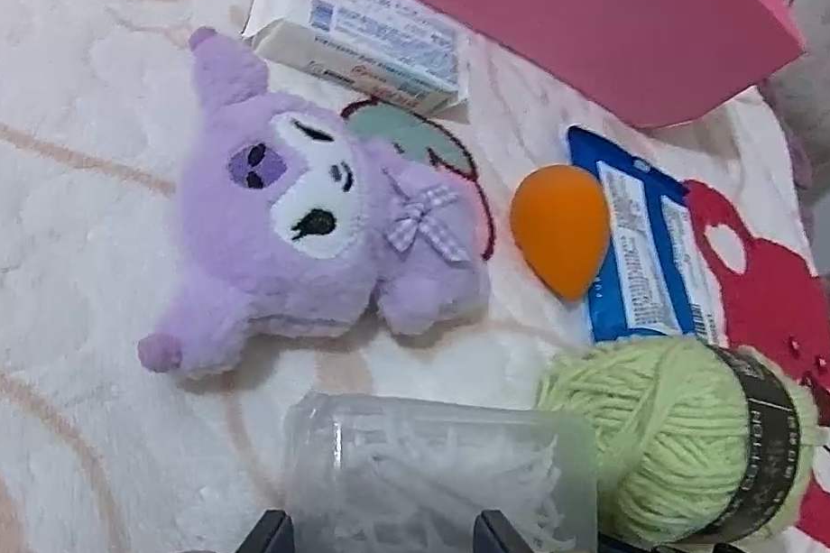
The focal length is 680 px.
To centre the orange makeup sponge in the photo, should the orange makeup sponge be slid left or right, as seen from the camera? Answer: left
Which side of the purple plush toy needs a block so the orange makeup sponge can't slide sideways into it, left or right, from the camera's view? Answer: right
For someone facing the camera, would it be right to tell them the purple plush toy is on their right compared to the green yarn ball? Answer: yes
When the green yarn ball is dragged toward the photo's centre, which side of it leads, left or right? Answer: left
